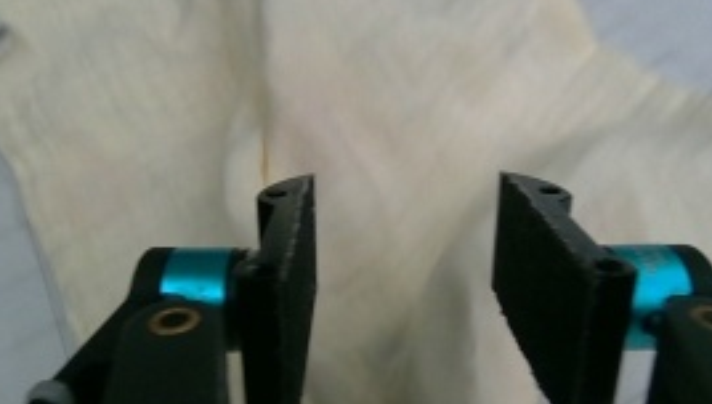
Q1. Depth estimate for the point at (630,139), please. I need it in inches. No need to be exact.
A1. 7

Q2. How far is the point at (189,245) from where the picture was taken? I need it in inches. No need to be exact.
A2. 7

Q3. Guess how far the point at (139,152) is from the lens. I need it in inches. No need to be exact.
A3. 8

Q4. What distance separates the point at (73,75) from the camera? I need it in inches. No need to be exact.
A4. 8

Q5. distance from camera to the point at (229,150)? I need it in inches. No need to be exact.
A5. 7

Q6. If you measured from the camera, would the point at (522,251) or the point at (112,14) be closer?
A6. point at (522,251)

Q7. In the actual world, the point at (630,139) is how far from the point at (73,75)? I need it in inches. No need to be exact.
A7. 8

